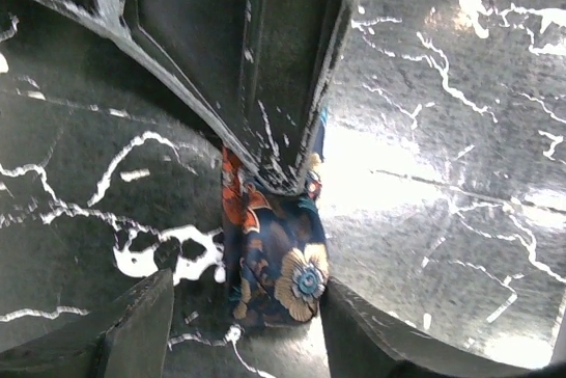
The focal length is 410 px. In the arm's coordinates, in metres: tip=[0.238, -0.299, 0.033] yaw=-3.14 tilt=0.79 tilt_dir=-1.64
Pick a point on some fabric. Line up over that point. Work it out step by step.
Fabric: pixel (276, 252)
Spot straight below the gripper: (248, 285)
Gap right in the picture ≈ 0.009 m
Gap up in the picture ≈ 0.014 m
Picture right, in the arm's axes = (cos(yaw), sin(yaw)) = (cos(-3.14), sin(-3.14)) = (-1.000, -0.002)
Picture up, in the arm's axes = (-sin(yaw), cos(yaw)) = (0.002, -1.000)
Move = gap right × picture right + gap up × picture up = 0.009 × (-1.000, -0.002) + 0.014 × (0.002, -1.000) = (-0.009, -0.014) m
Goal = tip + move = (0.238, -0.299) + (-0.009, -0.014) = (0.229, -0.313) m
Length of the move = √((-0.009)² + (-0.014)²) = 0.017 m
Lined up to begin with (within 0.02 m)? 0.017 < 0.02, so yes
